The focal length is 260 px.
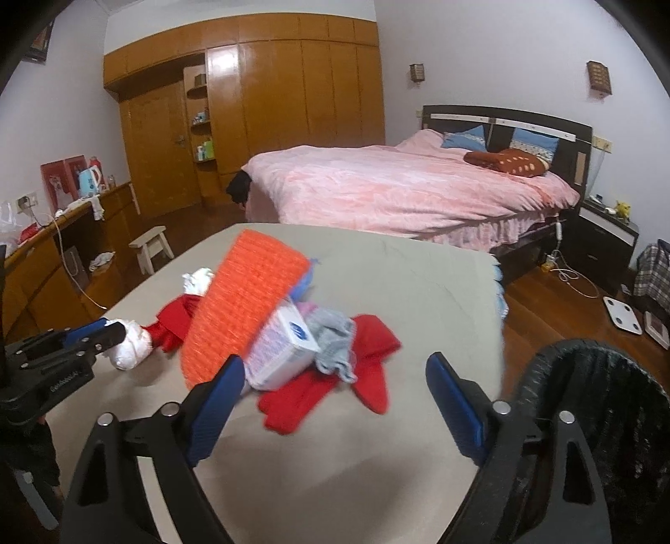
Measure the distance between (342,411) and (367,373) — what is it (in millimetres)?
39

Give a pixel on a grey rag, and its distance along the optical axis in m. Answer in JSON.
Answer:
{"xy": [335, 335], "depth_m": 0.194}

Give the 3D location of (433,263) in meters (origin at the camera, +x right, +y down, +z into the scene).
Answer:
(0.148, -0.032, 0.370)

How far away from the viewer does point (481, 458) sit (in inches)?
2.13

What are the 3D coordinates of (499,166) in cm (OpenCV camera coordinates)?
(94.8, -68.5, 114.8)

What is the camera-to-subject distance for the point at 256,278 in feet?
0.64

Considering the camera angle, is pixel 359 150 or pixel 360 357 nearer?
pixel 360 357

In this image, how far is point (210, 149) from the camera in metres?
2.52

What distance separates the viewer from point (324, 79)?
2.50 metres

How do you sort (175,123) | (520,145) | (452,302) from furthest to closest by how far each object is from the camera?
(175,123) → (520,145) → (452,302)

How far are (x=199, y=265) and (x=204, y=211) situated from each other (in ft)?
9.32

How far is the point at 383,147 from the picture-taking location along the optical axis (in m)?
2.00

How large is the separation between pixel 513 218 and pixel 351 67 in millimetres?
3112

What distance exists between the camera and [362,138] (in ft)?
10.36

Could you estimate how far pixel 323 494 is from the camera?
0.432ft

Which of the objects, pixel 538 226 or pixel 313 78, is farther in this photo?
pixel 313 78

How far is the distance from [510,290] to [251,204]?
158.1 centimetres

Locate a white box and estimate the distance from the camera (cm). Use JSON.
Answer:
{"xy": [285, 347], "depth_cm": 17.8}

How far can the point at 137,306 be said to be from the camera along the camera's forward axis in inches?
13.03

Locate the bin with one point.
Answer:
[607, 398]
